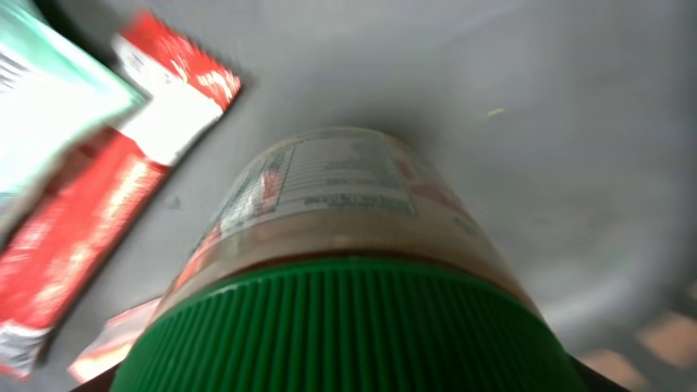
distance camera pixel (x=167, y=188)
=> 12.5 centimetres
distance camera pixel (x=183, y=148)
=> 11.3 centimetres
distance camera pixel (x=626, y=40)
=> 11.4 centimetres
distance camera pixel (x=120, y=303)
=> 14.3 centimetres
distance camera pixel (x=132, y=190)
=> 11.4 centimetres
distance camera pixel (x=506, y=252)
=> 14.4 centimetres
